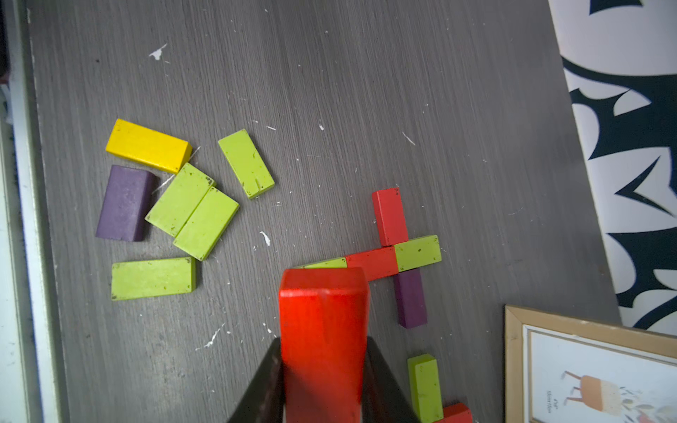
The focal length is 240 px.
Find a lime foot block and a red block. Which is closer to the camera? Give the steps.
Lime foot block: at (153, 278), depth ≈ 20.6 cm
Red block: at (323, 295), depth ≈ 7.1 cm
Compare the depths: 7.1 < 20.6
Closer: red block
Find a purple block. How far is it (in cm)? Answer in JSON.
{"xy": [130, 182], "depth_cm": 21.0}
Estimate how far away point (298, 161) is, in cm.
26.3
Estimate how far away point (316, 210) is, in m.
0.26
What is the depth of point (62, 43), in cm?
22.1
